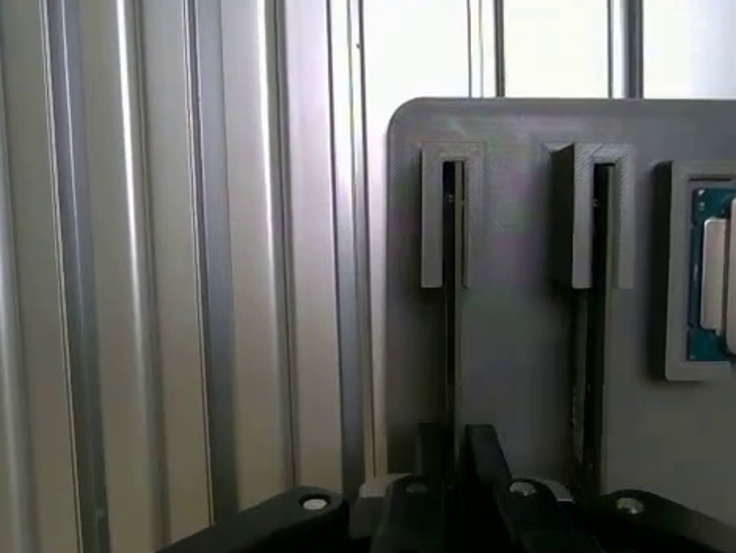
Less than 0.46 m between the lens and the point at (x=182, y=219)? yes
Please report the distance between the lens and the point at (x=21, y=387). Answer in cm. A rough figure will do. Estimated at 19 cm.
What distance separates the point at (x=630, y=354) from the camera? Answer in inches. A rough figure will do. Its depth is about 7 in.
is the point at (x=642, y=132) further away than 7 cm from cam yes
